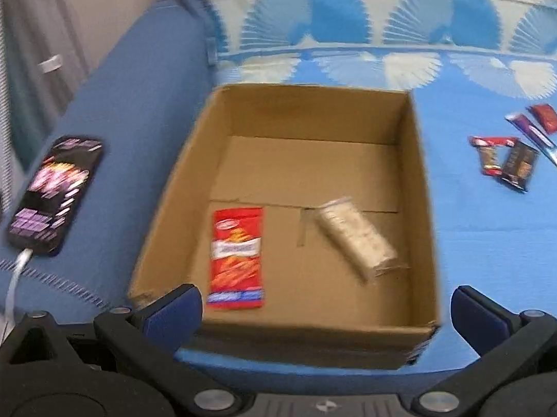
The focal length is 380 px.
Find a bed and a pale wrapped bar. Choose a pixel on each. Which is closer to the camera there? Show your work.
Bed: at (543, 242), depth: about 49.1 cm
Pale wrapped bar: at (358, 245), depth: about 43.5 cm
Compare the depths: 43.5 < 49.1
Answer: pale wrapped bar
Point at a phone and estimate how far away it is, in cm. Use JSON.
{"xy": [57, 194], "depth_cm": 33.5}
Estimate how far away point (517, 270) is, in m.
0.466
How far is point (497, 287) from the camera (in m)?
0.452
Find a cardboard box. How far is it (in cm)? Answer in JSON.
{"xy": [420, 181], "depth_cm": 42.9}
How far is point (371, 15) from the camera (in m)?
0.722
